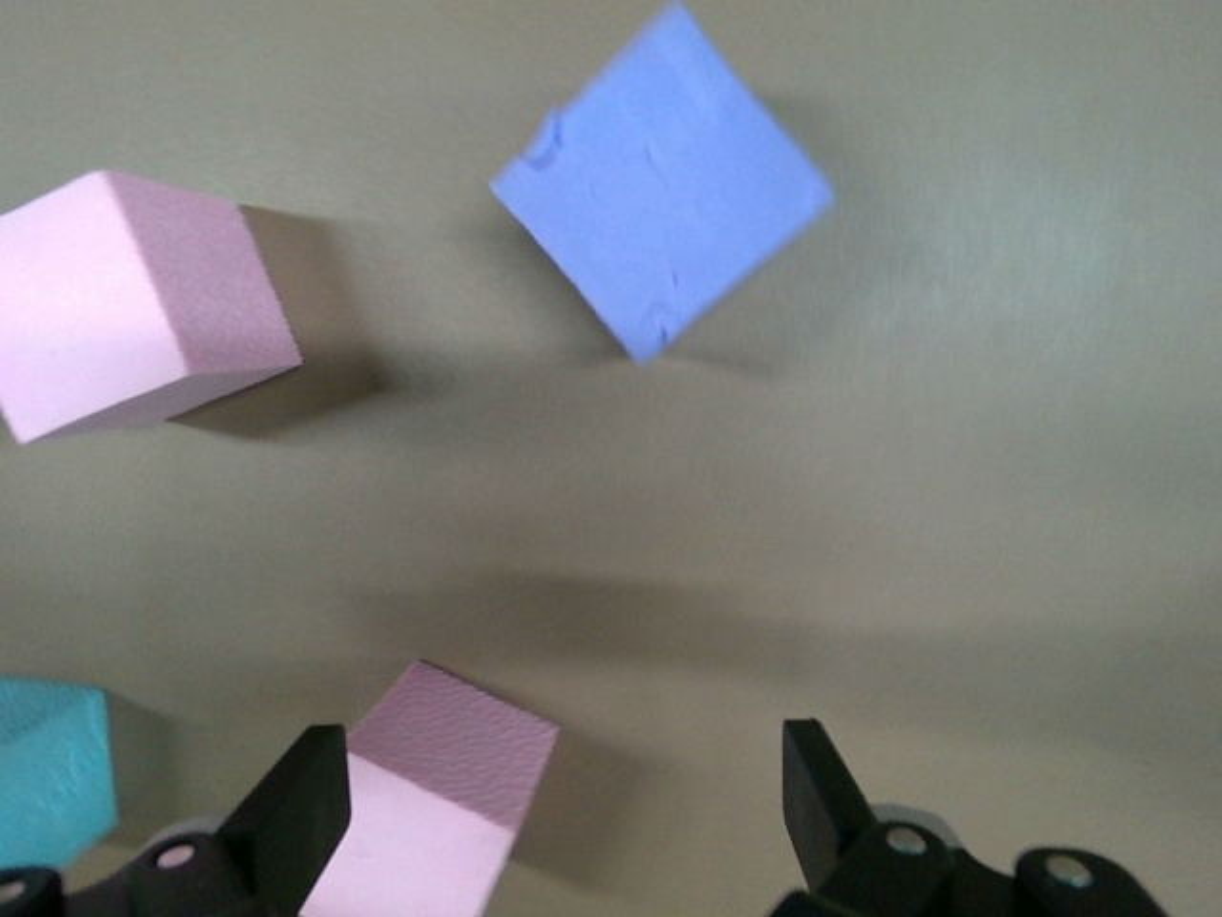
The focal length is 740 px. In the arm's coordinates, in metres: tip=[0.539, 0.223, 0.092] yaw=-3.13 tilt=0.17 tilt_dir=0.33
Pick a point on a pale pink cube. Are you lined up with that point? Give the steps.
Pale pink cube: at (142, 314)
Spot straight below the gripper: (626, 585)
Error right in the image ~ -0.126 m
Error up in the image ~ 0.094 m
Image right, in the arm's axes = (cos(yaw), sin(yaw)) = (cos(-3.13), sin(-3.13)) = (-1.000, -0.012)
Image up, in the arm's axes = (-sin(yaw), cos(yaw)) = (0.012, -1.000)
Move = error right * image right + error up * image up = -0.126 * (-1.000, -0.012) + 0.094 * (0.012, -1.000) = (0.127, -0.092) m
Goal = tip + move = (0.539, 0.223) + (0.127, -0.092) = (0.666, 0.131) m
Distance to move = sqrt(0.127**2 + (-0.092)**2) = 0.157 m
Lined up (within 0.02 m)? 0.157 >= 0.02, so no
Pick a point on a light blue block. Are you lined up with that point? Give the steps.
Light blue block: at (663, 182)
Spot straight below the gripper: (626, 585)
Error right in the image ~ 0.018 m
Error up in the image ~ 0.123 m
Image right, in the arm's axes = (cos(yaw), sin(yaw)) = (cos(-3.13), sin(-3.13)) = (-1.000, -0.012)
Image up, in the arm's axes = (-sin(yaw), cos(yaw)) = (0.012, -1.000)
Move = error right * image right + error up * image up = 0.018 * (-1.000, -0.012) + 0.123 * (0.012, -1.000) = (-0.017, -0.123) m
Goal = tip + move = (0.539, 0.223) + (-0.017, -0.123) = (0.522, 0.100) m
Distance to move = sqrt((-0.017)**2 + (-0.123)**2) = 0.124 m
Lined up (within 0.02 m)? 0.124 >= 0.02, so no
